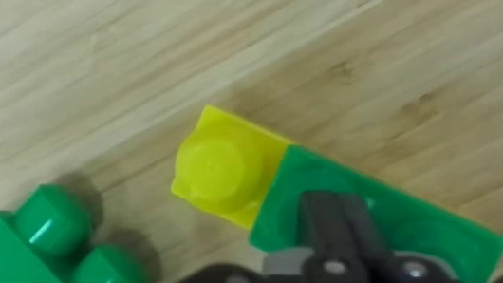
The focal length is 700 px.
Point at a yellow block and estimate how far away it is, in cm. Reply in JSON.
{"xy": [231, 150], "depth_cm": 20.8}
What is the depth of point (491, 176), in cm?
24.0
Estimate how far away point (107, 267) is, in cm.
24.6
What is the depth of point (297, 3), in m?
0.255
